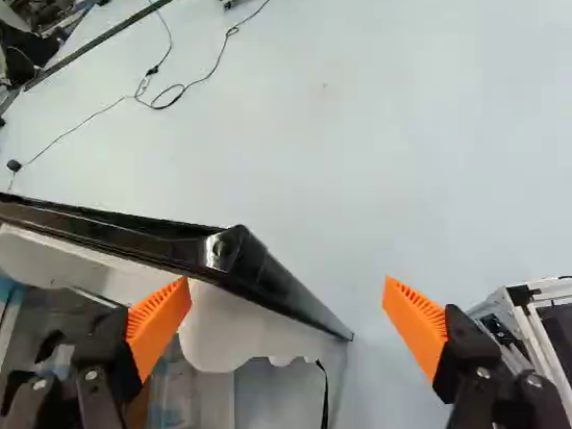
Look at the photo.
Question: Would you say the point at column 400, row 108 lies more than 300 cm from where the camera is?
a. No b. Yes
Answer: a

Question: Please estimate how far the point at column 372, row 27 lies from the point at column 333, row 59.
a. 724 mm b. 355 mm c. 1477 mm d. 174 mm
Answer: b

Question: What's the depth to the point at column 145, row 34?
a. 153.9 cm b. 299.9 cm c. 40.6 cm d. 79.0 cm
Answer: b

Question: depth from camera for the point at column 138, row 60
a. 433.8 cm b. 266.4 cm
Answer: b

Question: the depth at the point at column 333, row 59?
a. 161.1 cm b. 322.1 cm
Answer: a

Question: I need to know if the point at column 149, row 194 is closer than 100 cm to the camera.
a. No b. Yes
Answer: a

